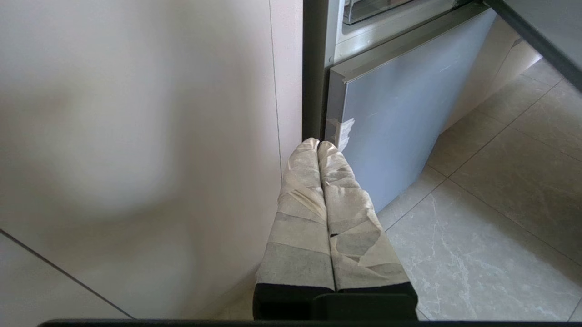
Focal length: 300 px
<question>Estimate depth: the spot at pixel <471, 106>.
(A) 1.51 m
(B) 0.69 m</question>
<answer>A</answer>
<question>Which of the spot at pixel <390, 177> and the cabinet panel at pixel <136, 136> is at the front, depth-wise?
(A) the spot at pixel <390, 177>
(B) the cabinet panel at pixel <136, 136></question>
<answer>B</answer>
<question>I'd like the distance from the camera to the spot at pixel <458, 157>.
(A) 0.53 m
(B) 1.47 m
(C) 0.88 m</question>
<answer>B</answer>
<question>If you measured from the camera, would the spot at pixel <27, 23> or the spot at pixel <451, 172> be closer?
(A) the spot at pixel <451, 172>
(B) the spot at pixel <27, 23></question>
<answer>B</answer>
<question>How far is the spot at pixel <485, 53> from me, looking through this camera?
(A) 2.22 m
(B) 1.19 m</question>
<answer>B</answer>
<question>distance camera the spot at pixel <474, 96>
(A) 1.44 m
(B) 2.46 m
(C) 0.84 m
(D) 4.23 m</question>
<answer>A</answer>
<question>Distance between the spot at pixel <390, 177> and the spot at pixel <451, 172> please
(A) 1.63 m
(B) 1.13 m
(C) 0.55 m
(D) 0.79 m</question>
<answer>C</answer>
